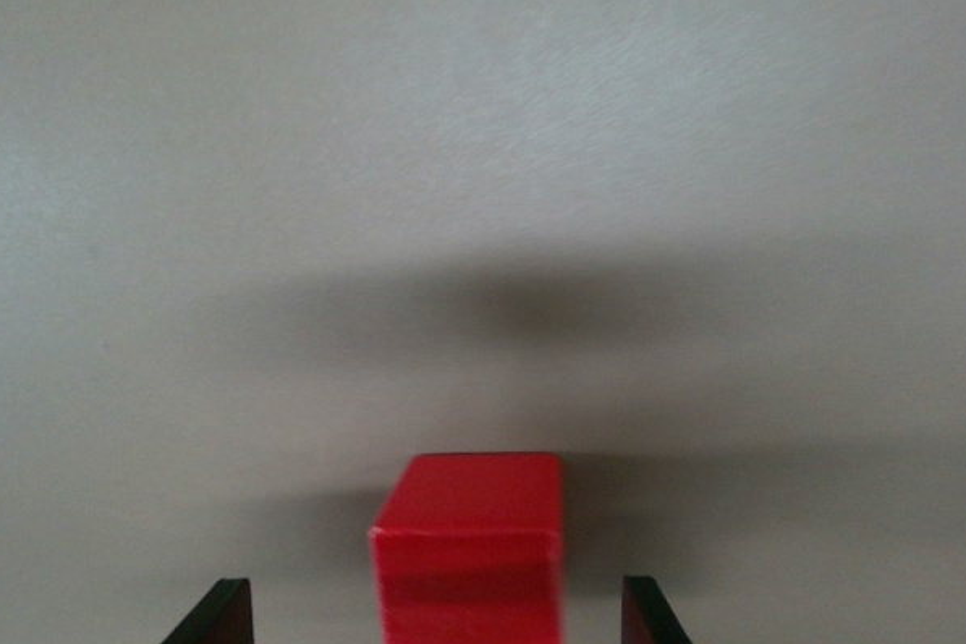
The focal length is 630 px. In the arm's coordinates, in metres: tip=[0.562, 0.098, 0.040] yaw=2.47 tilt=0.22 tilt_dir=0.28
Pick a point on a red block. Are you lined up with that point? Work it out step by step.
Red block: pixel (466, 533)
Where the gripper would land: (438, 592)
Error right in the image ~ 0.008 m
Error up in the image ~ 0.018 m
Image right, in the arm's axes = (cos(yaw), sin(yaw)) = (cos(2.47), sin(2.47)) = (-0.783, 0.622)
Image up, in the arm's axes = (-sin(yaw), cos(yaw)) = (-0.622, -0.783)
Move = error right * image right + error up * image up = 0.008 * (-0.783, 0.622) + 0.018 * (-0.622, -0.783) = (-0.017, -0.009) m
Target = tip + move = (0.562, 0.098) + (-0.017, -0.009) = (0.545, 0.089) m
Distance to move = sqrt((-0.017)**2 + (-0.009)**2) = 0.019 m
Lined up (within 0.02 m)? 0.019 < 0.02, so yes
